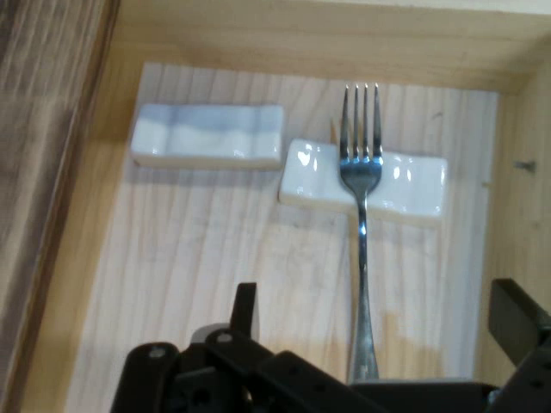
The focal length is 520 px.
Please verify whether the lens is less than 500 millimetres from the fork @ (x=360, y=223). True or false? True.
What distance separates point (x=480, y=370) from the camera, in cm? Estimated at 31.8 centimetres.
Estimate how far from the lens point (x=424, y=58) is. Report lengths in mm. It's roughly 341 millimetres from the lens.
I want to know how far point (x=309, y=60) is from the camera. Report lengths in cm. Around 36.3 centimetres.
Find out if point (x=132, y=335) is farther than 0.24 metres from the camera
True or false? True.
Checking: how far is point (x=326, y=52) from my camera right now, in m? Its depth is about 0.350 metres.
